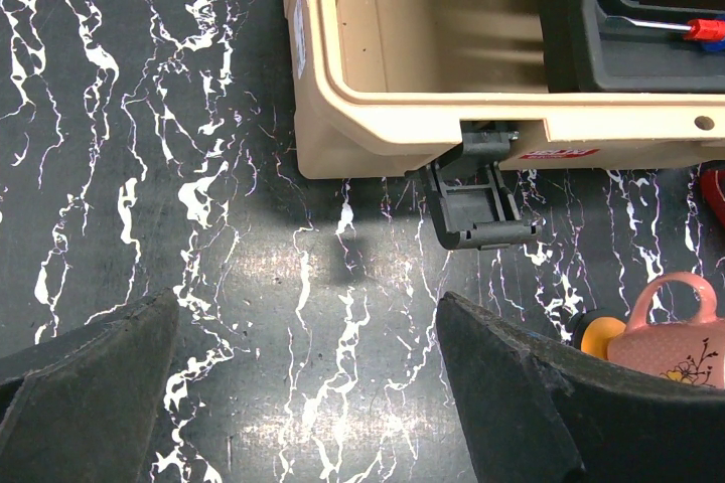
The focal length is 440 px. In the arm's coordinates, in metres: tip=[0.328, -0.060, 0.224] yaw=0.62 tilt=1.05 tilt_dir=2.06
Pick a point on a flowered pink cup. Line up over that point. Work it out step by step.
Flowered pink cup: pixel (693, 351)
Spot straight below the gripper: (255, 308)
Offset right in the image ≈ 0.301 m
Offset up in the image ≈ -0.032 m
Image right, in the arm's axes = (cos(yaw), sin(yaw)) = (cos(0.62), sin(0.62)) = (0.814, 0.581)
Image up, in the arm's axes = (-sin(yaw), cos(yaw)) = (-0.581, 0.814)
Move = offset right · image right + offset up · image up = 0.301 · (0.814, 0.581) + (-0.032) · (-0.581, 0.814) = (0.264, 0.149) m
Target = tip + move = (0.328, -0.060) + (0.264, 0.149) = (0.592, 0.089) m
Distance to move = √(0.264² + 0.149²) = 0.303 m
Lined up to begin with (within 0.02 m)? 0.303 ≥ 0.02, so no
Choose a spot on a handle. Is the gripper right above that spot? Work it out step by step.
Handle: pixel (705, 316)
Spot straight below the gripper: (255, 308)
Offset right in the image ≈ 0.319 m
Offset up in the image ≈ -0.008 m
Image right, in the arm's axes = (cos(yaw), sin(yaw)) = (cos(0.62), sin(0.62)) = (0.814, 0.581)
Image up, in the arm's axes = (-sin(yaw), cos(yaw)) = (-0.581, 0.814)
Move = offset right · image right + offset up · image up = 0.319 · (0.814, 0.581) + (-0.008) · (-0.581, 0.814) = (0.264, 0.179) m
Target = tip + move = (0.328, -0.060) + (0.264, 0.179) = (0.592, 0.119) m
Distance to move = √(0.264² + 0.179²) = 0.319 m
Lined up (within 0.02 m)? 0.319 ≥ 0.02, so no
